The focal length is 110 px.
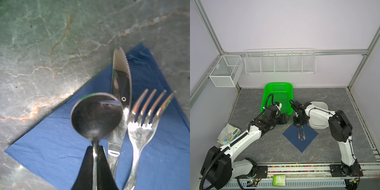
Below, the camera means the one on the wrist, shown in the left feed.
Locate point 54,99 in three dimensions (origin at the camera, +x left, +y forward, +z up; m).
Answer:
(0.037, 0.099, -0.003)

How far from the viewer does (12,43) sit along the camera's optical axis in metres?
0.082

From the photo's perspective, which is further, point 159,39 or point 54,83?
point 54,83

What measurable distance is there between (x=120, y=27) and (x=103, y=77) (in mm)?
32

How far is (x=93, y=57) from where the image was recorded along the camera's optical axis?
7.6 centimetres

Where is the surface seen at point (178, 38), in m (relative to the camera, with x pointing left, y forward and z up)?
(-0.049, 0.062, 0.031)

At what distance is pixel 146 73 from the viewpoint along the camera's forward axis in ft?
0.237

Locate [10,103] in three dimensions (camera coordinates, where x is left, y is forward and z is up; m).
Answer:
(0.089, 0.112, -0.008)

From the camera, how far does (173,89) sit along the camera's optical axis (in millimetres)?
76

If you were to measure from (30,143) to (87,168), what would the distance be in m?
0.099

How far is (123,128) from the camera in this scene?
0.307ft

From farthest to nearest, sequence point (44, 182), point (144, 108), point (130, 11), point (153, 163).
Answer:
point (44, 182) → point (153, 163) → point (144, 108) → point (130, 11)

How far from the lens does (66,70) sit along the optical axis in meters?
0.084

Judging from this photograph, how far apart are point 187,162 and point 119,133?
7.0 centimetres

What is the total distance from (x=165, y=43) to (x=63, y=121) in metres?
0.101

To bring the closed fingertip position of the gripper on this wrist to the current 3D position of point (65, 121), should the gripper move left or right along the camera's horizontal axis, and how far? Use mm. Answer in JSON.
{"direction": "left", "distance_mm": 27}

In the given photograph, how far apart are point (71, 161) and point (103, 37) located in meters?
0.135

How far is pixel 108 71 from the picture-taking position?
0.077 m

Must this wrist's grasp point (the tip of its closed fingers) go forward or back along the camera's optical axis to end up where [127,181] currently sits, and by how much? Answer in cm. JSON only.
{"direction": "forward", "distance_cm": 3.4}

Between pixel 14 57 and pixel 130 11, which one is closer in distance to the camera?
pixel 130 11

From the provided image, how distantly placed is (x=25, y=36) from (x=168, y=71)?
104 mm

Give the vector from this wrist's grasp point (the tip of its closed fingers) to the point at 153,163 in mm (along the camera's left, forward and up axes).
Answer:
(-61, 14, -17)

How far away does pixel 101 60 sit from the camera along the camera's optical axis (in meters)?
0.075

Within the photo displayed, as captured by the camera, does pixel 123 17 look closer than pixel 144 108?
Yes

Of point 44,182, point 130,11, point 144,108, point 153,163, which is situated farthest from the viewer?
point 44,182

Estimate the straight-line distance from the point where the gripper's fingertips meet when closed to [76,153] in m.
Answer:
0.039

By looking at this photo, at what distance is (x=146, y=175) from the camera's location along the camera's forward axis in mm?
120
